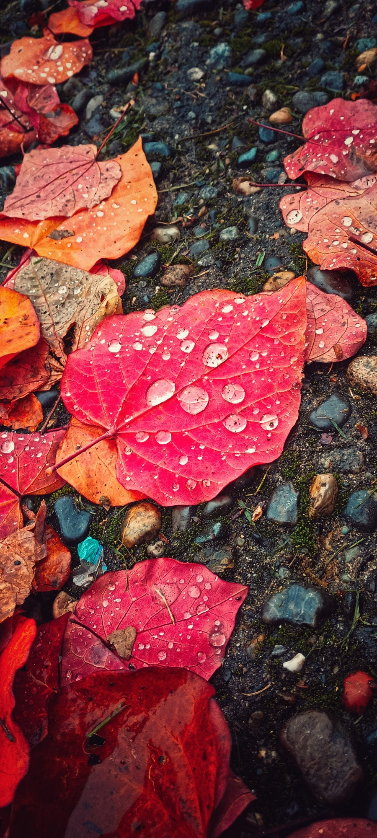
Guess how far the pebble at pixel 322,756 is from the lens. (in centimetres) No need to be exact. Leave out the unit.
15
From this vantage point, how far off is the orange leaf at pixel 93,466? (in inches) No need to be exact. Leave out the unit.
8
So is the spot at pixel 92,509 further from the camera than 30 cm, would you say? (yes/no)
No.
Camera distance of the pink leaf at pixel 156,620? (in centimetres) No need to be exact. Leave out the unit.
17
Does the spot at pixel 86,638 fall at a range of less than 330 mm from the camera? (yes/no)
Yes.
